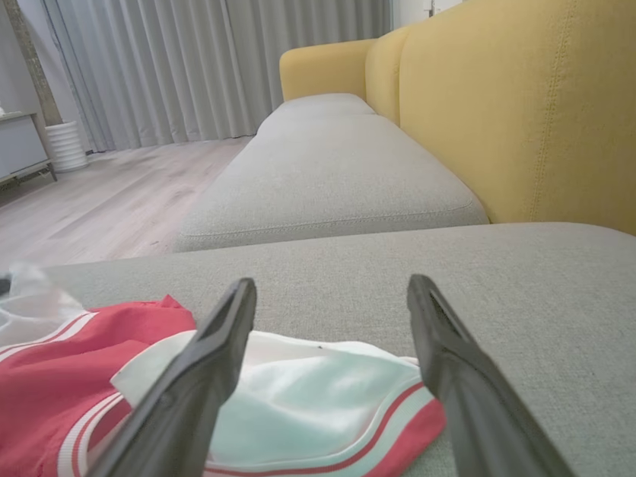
distance from the long sofa located at (325,176) to the yellow backrest located at (568,91) (inches): 15.8
depth to the yellow backrest located at (568,91) (inches): 19.4
camera depth of the long sofa located at (325,176) (inches): 28.6
range to point (426,146) (inches): 43.8
